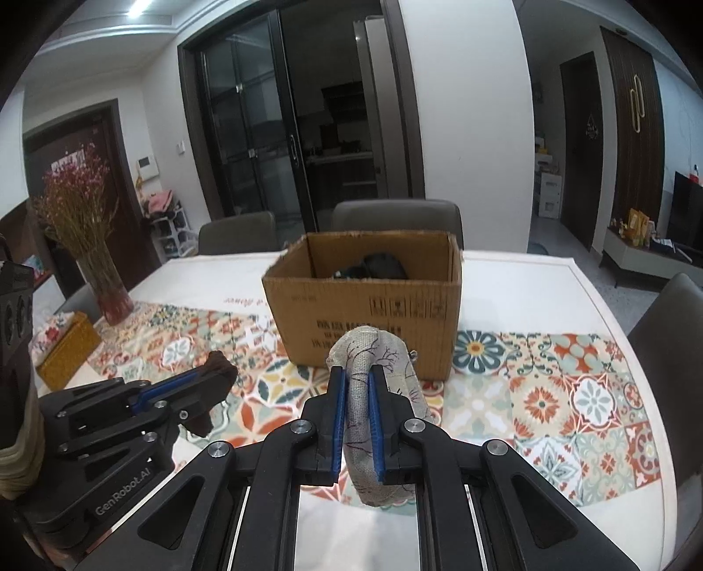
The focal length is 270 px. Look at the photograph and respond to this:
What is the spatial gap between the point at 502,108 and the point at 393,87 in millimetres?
590

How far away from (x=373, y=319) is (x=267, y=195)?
1.734 meters

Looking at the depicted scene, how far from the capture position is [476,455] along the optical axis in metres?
0.066

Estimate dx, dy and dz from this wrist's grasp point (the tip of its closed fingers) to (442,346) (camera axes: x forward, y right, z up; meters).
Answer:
(0.168, 0.098, -0.014)

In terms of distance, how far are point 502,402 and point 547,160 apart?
12.569ft

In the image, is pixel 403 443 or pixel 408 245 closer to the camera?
pixel 403 443

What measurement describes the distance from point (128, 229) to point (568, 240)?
13.723ft

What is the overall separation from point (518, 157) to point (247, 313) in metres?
1.364

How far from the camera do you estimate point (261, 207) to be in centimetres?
178.3

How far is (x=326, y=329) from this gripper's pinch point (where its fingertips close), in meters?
0.205

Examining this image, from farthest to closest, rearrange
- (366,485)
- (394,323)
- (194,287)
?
(194,287) > (394,323) > (366,485)

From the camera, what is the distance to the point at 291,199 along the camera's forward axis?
1694 mm

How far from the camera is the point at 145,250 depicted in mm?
1720

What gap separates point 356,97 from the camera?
108.78 inches

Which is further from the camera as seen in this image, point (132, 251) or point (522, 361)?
point (132, 251)

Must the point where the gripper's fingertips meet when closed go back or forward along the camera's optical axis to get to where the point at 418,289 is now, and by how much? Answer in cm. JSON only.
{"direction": "forward", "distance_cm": 13.4}

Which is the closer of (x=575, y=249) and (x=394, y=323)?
(x=394, y=323)

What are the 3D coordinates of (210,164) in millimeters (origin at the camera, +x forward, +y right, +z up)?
(1629, -1089, 1038)

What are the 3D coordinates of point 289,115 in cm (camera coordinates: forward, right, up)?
(130.7, -39.6, 112.4)

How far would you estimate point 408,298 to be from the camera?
0.894ft

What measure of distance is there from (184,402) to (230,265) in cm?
75.3

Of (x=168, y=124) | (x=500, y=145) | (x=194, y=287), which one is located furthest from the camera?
(x=168, y=124)

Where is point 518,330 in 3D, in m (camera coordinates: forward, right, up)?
(0.388, 0.268, -0.047)

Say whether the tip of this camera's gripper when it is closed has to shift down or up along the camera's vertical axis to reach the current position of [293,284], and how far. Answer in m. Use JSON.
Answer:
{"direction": "up", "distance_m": 0.057}

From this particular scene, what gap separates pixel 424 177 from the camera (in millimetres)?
1262

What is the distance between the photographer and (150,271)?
5.952ft

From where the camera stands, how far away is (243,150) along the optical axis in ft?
5.079
